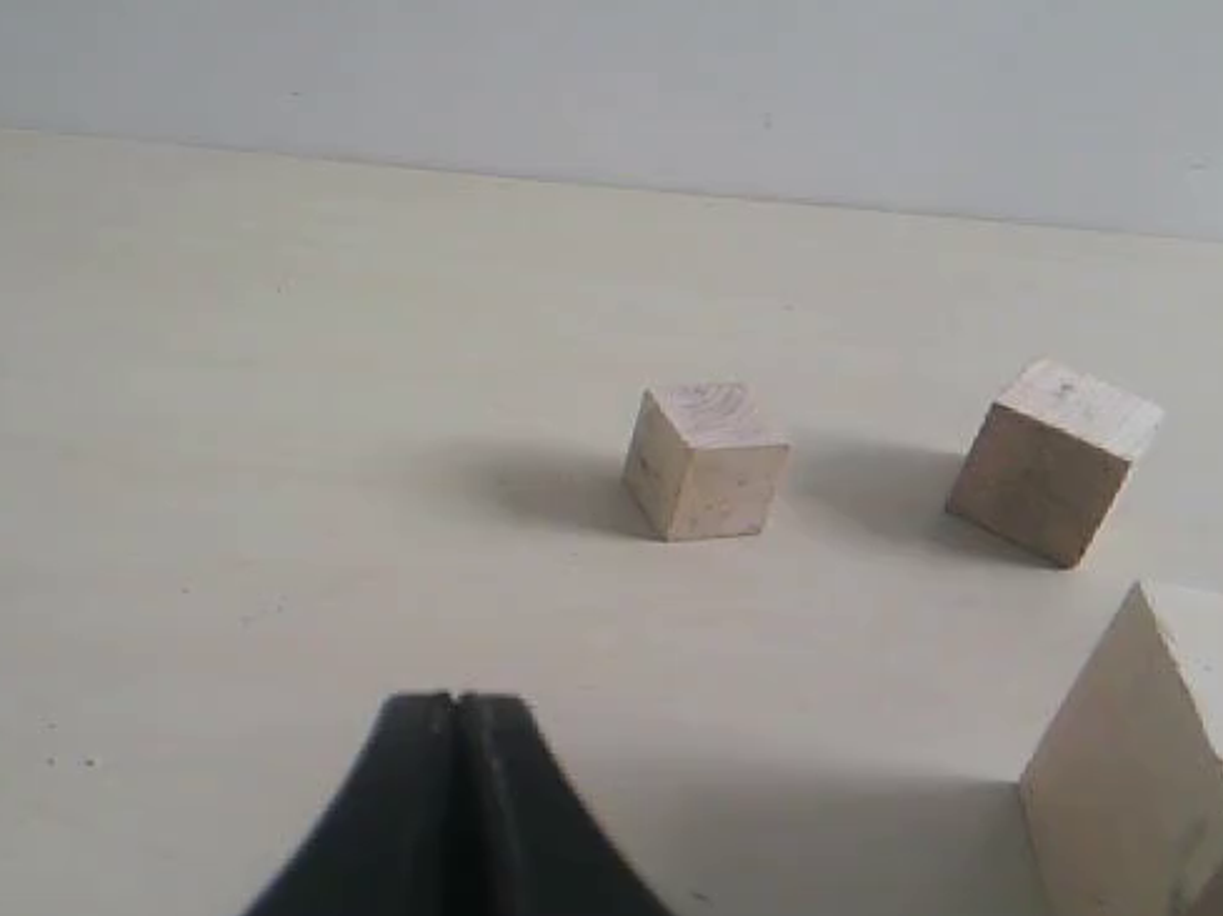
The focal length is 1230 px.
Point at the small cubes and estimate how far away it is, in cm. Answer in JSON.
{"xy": [706, 464], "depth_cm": 41.1}
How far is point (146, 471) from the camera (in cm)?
42.6
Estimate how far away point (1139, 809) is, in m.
0.289
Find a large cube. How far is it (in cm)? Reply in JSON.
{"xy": [1156, 827], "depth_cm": 28.0}
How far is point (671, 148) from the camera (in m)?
0.663
